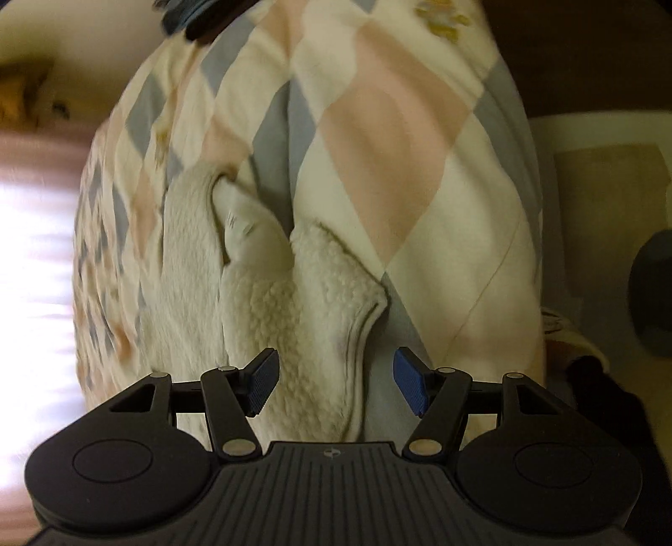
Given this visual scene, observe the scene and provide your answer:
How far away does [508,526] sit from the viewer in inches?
1.32

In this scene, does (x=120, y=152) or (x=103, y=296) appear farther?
(x=103, y=296)

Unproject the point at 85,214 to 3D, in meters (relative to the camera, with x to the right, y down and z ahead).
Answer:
(-0.921, -0.261, 0.875)

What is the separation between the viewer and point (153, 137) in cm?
47.1

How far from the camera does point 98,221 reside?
748 mm

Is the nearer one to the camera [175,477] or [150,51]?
[175,477]

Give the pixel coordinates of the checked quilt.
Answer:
(378, 147)

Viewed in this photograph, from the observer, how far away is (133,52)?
1194 millimetres

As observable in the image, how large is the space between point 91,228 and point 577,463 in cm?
119.9

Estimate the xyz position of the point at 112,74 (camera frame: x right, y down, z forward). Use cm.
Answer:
(-142.9, -135.8, 129.3)

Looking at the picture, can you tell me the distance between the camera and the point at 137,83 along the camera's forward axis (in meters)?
0.490

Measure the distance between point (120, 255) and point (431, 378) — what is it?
697mm

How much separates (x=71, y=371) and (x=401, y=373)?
1912 millimetres

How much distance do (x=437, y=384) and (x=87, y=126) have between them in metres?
2.208

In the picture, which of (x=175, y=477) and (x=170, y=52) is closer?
(x=175, y=477)

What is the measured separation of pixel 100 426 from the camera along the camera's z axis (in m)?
0.053

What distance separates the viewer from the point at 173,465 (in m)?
0.048

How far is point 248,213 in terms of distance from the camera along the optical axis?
0.646 feet

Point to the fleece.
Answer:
[357, 336]
